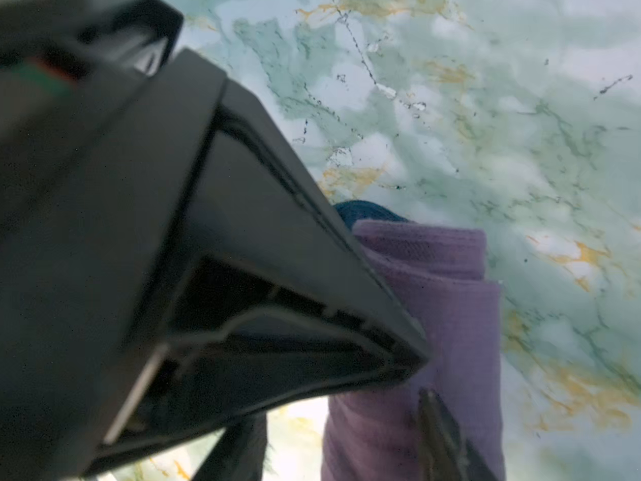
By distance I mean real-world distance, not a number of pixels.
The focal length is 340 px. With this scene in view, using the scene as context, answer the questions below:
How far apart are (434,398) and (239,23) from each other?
0.631 ft

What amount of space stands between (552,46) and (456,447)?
14.6 centimetres

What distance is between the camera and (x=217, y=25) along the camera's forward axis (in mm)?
189

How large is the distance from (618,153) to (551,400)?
0.303 feet

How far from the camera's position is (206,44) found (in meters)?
0.191

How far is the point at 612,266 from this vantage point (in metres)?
0.123

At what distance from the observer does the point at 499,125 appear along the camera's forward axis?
0.450ft

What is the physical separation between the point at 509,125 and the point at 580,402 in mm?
104

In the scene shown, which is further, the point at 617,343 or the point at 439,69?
the point at 439,69

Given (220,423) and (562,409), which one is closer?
(220,423)

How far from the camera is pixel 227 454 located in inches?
2.94

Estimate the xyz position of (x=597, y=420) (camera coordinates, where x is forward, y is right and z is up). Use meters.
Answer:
(0.125, 0.102, -0.062)

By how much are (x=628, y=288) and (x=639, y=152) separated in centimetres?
4.8

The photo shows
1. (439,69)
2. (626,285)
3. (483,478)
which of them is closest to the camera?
(483,478)

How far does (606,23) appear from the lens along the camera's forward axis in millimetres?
124

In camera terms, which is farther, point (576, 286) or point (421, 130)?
point (421, 130)

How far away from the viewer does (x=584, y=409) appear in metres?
0.126

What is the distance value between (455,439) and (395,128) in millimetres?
118

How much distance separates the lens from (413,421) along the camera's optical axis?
10.1 centimetres

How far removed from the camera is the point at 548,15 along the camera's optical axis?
5.15 inches

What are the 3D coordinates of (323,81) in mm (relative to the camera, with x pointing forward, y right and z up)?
(165, 2, 75)

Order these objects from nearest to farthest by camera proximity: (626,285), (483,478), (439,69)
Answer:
(483,478) < (626,285) < (439,69)

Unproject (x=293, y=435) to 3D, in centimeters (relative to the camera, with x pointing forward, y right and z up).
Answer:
(16.7, -1.2, -8.5)
